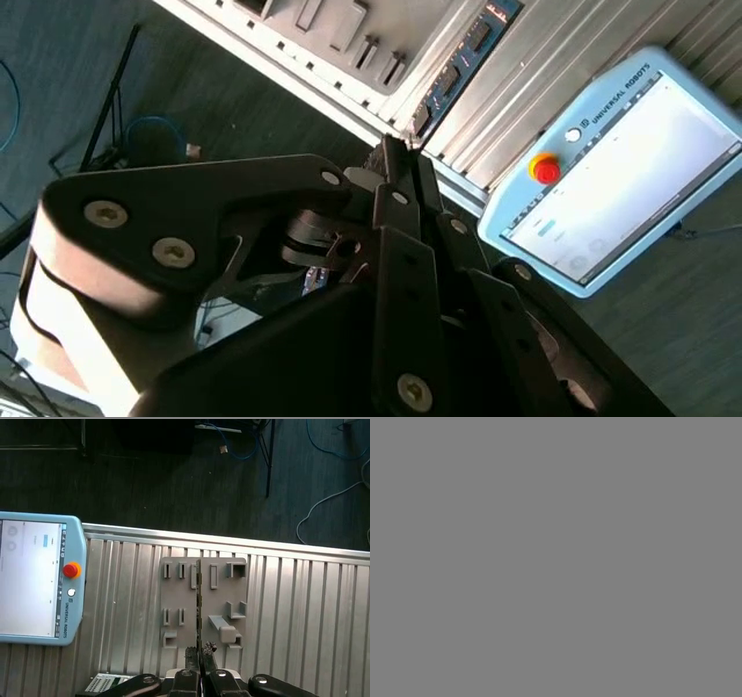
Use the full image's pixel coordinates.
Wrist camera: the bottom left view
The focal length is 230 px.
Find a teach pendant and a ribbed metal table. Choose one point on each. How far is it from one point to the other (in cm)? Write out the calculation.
Teach pendant: at (34, 578), depth ~ 51.6 cm
Ribbed metal table: at (301, 610), depth ~ 57.0 cm
Difference across the image ~ 63.8 cm
Depth difference = 57.0 - 51.6 = 5.4 cm
Straight-line distance = sqrt(difference across the image**2 + depth difference**2) = sqrt(63.8**2 + 5.4**2) = 64.0 cm
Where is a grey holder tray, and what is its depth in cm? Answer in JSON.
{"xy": [222, 593], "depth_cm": 55.7}
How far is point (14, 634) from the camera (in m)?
0.516
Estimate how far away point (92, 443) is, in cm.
137.9
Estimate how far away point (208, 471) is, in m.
1.393
